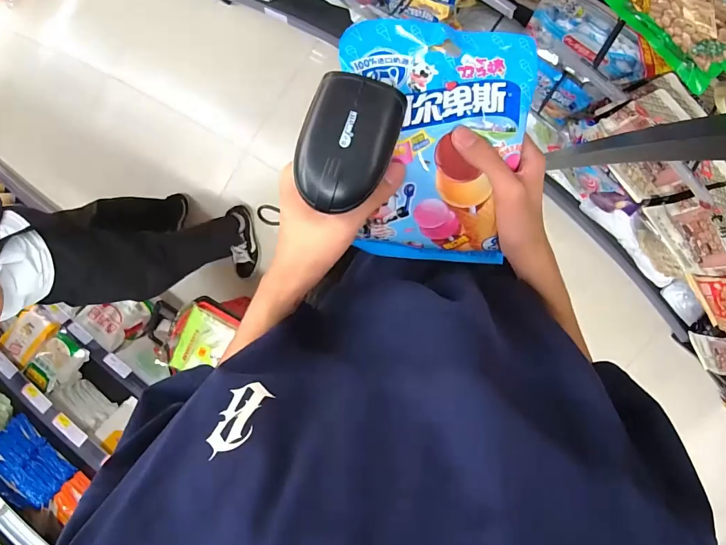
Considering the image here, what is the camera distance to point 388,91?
281mm

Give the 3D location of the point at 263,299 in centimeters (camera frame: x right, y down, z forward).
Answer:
(-8.3, 2.2, 35.0)

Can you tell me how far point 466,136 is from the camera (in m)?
0.318

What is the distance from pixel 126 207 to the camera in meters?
1.241

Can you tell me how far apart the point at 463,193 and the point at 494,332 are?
124mm

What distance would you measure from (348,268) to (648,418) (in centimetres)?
36.0

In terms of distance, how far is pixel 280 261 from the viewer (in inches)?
13.37

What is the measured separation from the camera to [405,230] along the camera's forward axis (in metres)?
0.367

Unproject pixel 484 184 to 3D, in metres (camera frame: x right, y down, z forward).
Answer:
(0.100, -0.075, 0.339)

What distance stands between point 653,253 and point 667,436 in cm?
90.4

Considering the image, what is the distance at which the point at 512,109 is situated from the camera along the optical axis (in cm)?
31.5

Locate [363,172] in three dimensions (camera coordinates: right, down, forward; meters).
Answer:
(0.001, -0.069, 0.289)

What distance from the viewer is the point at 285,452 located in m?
0.215

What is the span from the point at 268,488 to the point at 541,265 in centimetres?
28.6

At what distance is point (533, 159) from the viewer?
33.8 centimetres

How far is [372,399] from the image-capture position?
0.849 ft
